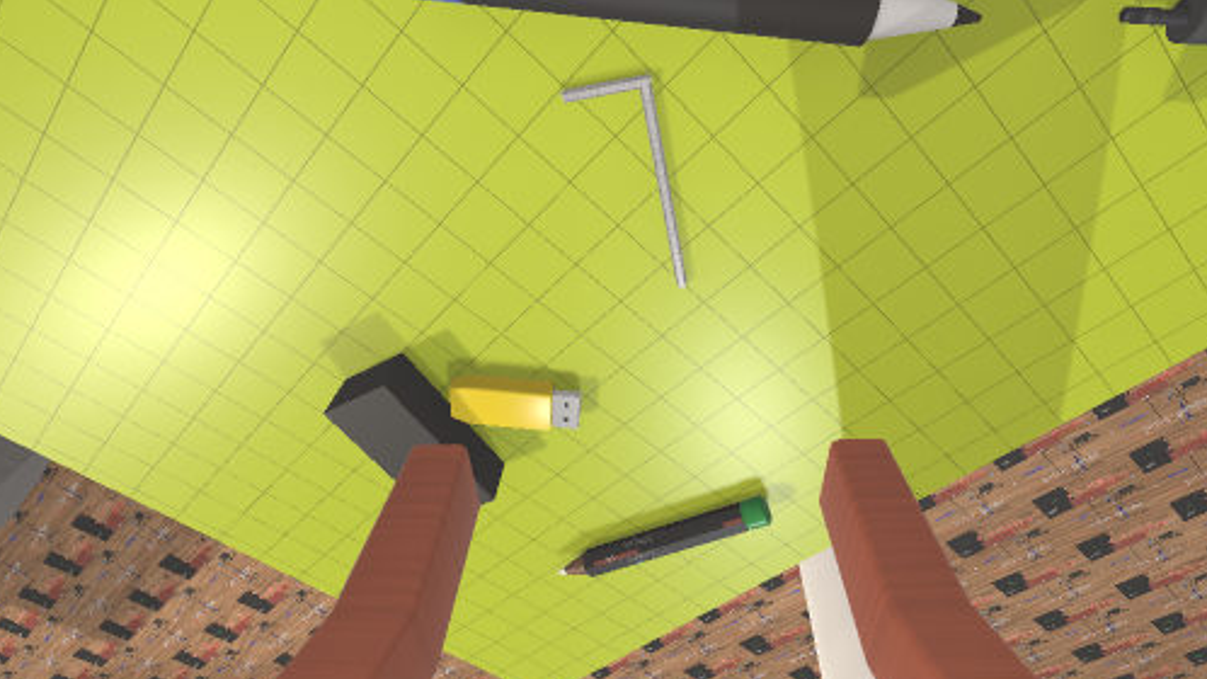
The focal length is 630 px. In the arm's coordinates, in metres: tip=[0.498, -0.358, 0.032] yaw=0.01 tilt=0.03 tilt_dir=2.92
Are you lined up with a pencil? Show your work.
Pencil: pixel (672, 537)
Going straight down, the gripper lands at: (654, 254)
Error right in the image ≈ 0.006 m
Error up in the image ≈ -0.116 m
Image right, in the arm's axes = (cos(yaw), sin(yaw)) = (cos(0.01), sin(0.01)) = (1.000, 0.010)
Image up, in the arm's axes = (-sin(yaw), cos(yaw)) = (-0.010, 1.000)
Move = error right × image right + error up × image up = 0.006 × (1.000, 0.010) + (-0.116) × (-0.010, 1.000) = (0.007, -0.116) m
New position = tip + move = (0.498, -0.358) + (0.007, -0.116) = (0.505, -0.474) m
Length of the move = √(0.007² + (-0.116)²) = 0.116 m
Lined up (within 0.02 m)? 0.116 ≥ 0.02, so no
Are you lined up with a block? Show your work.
Block: pixel (405, 418)
Going straight down, the gripper lands at: (654, 254)
Error right in the image ≈ -0.078 m
Error up in the image ≈ -0.048 m
Image right, in the arm's axes = (cos(yaw), sin(yaw)) = (cos(0.01), sin(0.01)) = (1.000, 0.010)
Image up, in the arm's axes = (-sin(yaw), cos(yaw)) = (-0.010, 1.000)
Move = error right × image right + error up × image up = -0.078 × (1.000, 0.010) + (-0.048) × (-0.010, 1.000) = (-0.078, -0.049) m
New position = tip + move = (0.498, -0.358) + (-0.078, -0.049) = (0.420, -0.407) m
Length of the move = √((-0.078)² + (-0.049)²) = 0.092 m
Lined up (within 0.02 m)? 0.092 ≥ 0.02, so no
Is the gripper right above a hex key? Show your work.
Hex key: pixel (655, 146)
Going straight down, the gripper lands at: (654, 254)
Error right in the image ≈ 0.000 m
Error up in the image ≈ 0.033 m
Image right, in the arm's axes = (cos(yaw), sin(yaw)) = (cos(0.01), sin(0.01)) = (1.000, 0.010)
Image up, in the arm's axes = (-sin(yaw), cos(yaw)) = (-0.010, 1.000)
Move = error right × image right + error up × image up = 0.000 × (1.000, 0.010) + 0.033 × (-0.010, 1.000) = (0.000, 0.033) m
New position = tip + move = (0.498, -0.358) + (0.000, 0.033) = (0.498, -0.325) m
Length of the move = √(0.000² + 0.033²) = 0.033 m
Lined up (within 0.02 m)? 0.033 ≥ 0.02, so no
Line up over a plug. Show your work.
Plug: pixel (512, 403)
Going straight down, the gripper lands at: (654, 254)
Error right in the image ≈ -0.047 m
Error up in the image ≈ -0.051 m
Image right, in the arm's axes = (cos(yaw), sin(yaw)) = (cos(0.01), sin(0.01)) = (1.000, 0.010)
Image up, in the arm's axes = (-sin(yaw), cos(yaw)) = (-0.010, 1.000)
Move = error right × image right + error up × image up = -0.047 × (1.000, 0.010) + (-0.051) × (-0.010, 1.000) = (-0.046, -0.051) m
New position = tip + move = (0.498, -0.358) + (-0.046, -0.051) = (0.452, -0.409) m
Length of the move = √((-0.046)² + (-0.051)²) = 0.069 m
Lined up already (within 0.02 m)? 0.069 ≥ 0.02, so no
